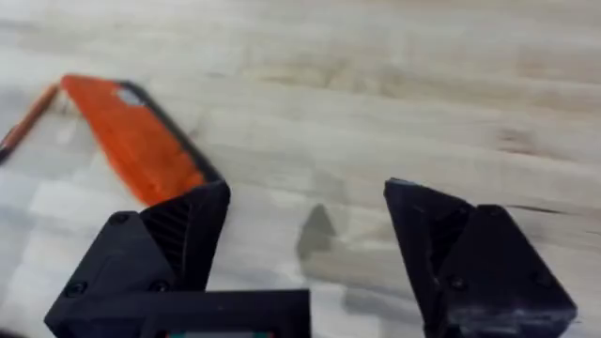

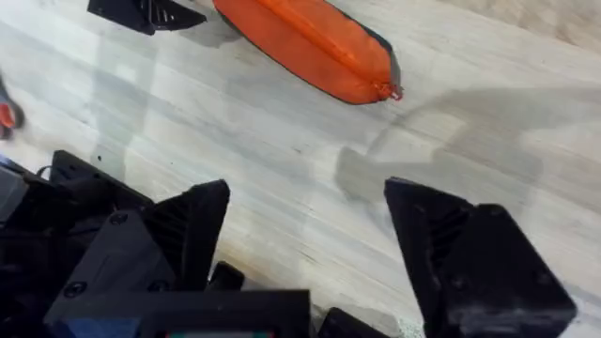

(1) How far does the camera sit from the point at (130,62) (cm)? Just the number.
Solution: 49.3
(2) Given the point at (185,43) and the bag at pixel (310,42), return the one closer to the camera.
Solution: bag at pixel (310,42)
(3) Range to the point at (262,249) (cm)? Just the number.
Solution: 47.3
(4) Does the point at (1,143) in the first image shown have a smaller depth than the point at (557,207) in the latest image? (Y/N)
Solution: N
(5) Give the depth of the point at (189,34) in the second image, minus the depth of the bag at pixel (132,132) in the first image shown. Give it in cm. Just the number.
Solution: 8.5
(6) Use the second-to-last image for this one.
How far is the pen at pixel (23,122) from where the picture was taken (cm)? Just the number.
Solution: 48.0
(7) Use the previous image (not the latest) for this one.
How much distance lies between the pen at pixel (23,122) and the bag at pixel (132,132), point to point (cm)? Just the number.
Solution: 23.5
